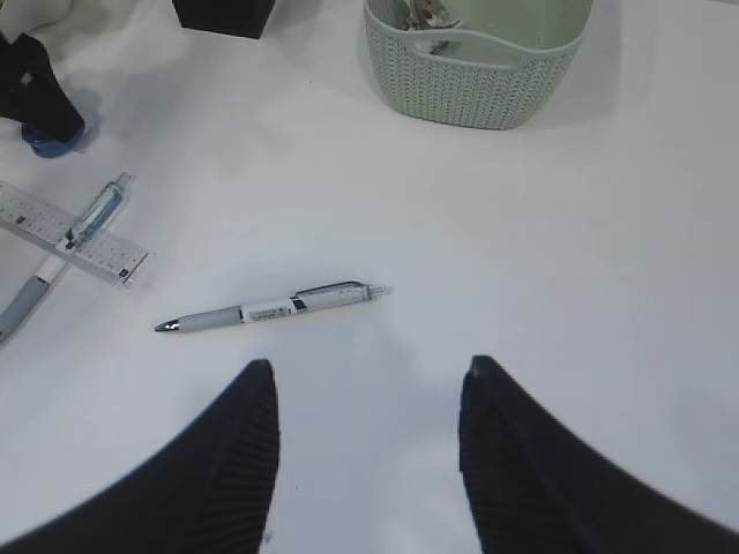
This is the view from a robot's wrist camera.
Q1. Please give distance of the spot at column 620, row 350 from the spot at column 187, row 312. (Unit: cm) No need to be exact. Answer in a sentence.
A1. I get 28 cm.

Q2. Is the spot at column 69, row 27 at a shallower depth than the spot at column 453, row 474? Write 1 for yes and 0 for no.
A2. 0

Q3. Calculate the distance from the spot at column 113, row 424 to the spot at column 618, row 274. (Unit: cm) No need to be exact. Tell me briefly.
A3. ~33 cm

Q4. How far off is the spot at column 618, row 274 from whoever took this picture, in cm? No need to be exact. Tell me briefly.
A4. Around 38 cm.

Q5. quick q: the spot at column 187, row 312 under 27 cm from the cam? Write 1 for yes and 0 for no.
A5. 0

